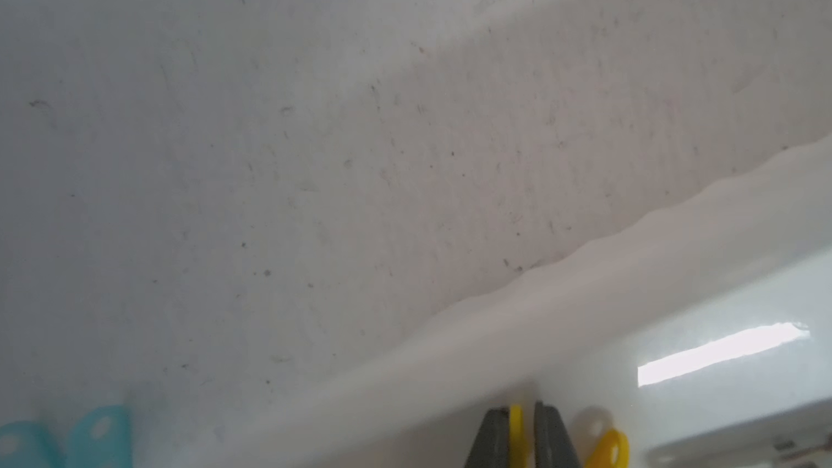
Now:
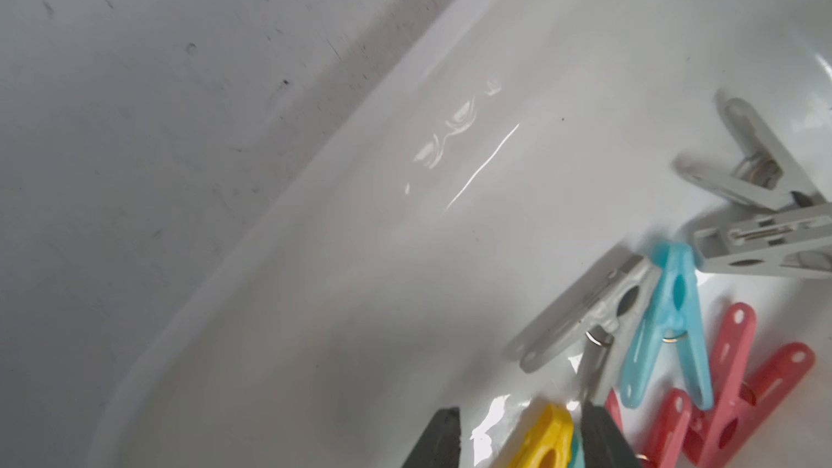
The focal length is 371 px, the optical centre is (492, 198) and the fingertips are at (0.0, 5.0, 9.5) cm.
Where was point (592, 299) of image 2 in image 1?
[799, 459]
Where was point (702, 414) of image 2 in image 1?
out of view
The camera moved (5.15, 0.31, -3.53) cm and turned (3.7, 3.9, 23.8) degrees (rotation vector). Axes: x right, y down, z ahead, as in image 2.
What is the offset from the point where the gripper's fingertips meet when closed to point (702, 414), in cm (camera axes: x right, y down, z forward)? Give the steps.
Match in image 1: out of view, so can't triangulate
Depth by eye ≈ 13.6 cm
Right of the camera ≈ 7.7 cm
Down from the camera ≈ 7.4 cm
From the fingertips = (right, down, depth) - fingertips = (7.7, 7.4, 13.6) - (0.0, 5.0, 9.5) = (7.7, 2.4, 4.1) cm
Between the fingers? no
